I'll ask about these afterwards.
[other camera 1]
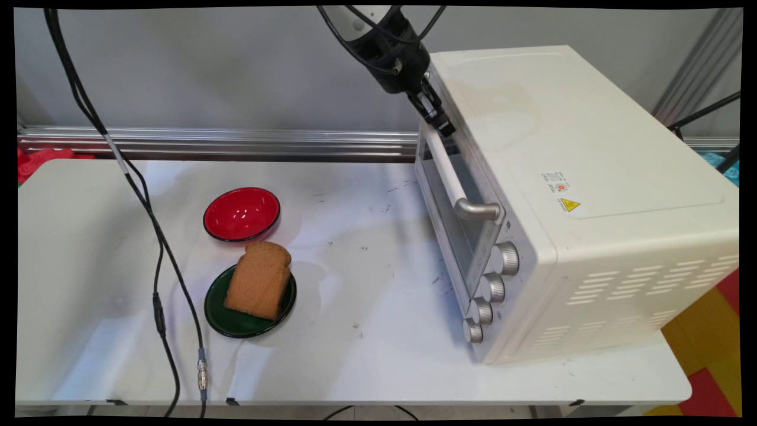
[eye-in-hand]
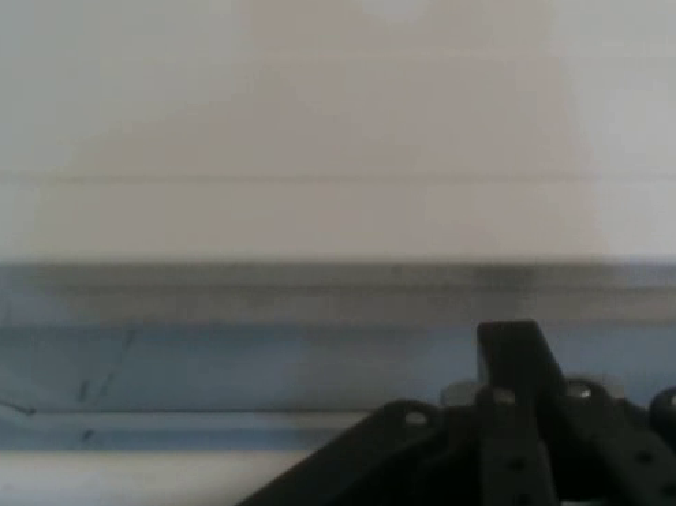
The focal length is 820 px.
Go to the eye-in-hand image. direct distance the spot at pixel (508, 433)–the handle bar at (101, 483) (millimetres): 107
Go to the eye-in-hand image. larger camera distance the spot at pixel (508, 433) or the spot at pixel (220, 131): spot at pixel (220, 131)
